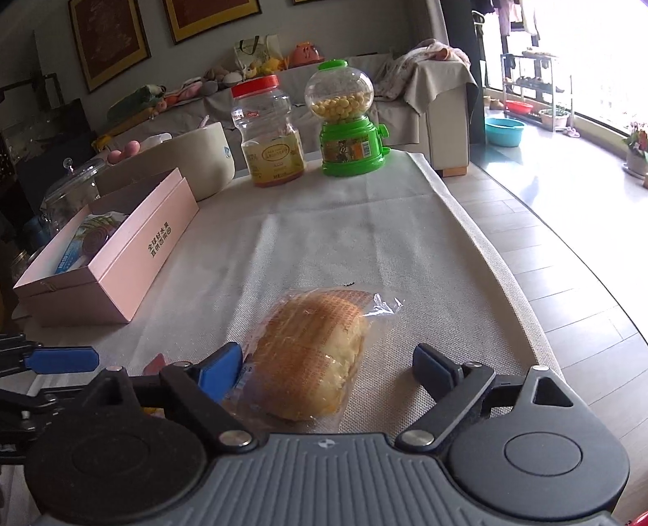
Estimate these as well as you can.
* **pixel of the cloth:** (364, 226)
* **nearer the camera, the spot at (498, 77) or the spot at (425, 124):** the spot at (425, 124)
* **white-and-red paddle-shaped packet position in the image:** can't see any white-and-red paddle-shaped packet
